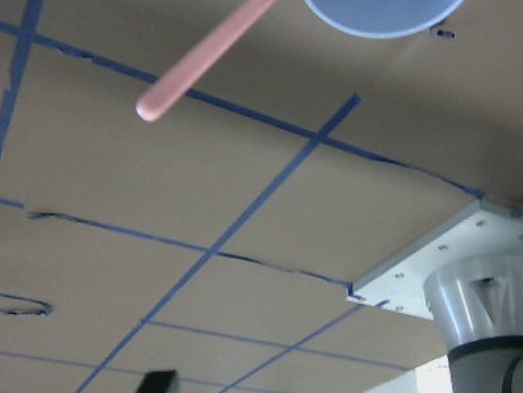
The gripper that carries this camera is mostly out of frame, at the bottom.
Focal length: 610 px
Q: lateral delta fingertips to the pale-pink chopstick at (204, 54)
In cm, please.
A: 4.8 centimeters to the left, more or less.
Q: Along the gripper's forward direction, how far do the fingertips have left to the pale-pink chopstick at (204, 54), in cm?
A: About 4.2 centimeters along the axis.
